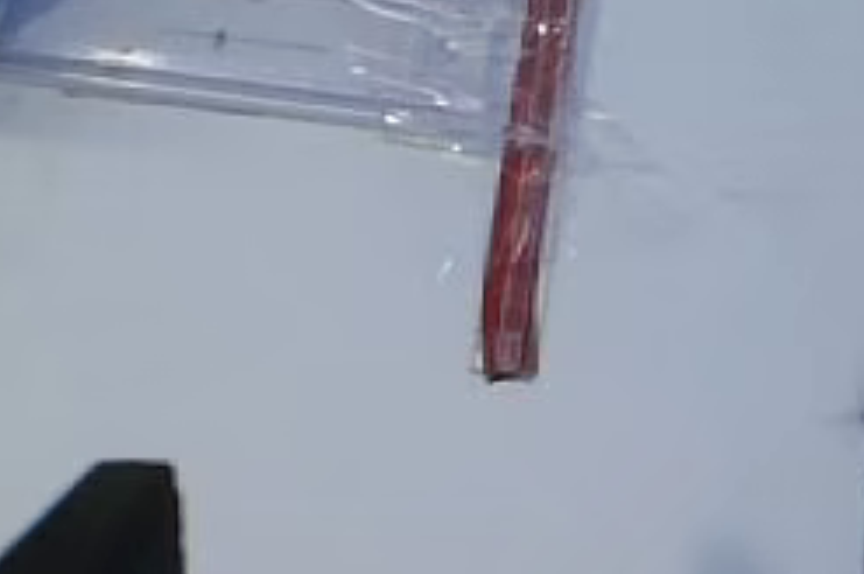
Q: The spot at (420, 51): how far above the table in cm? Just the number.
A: 0.0
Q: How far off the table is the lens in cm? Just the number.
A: 30.5
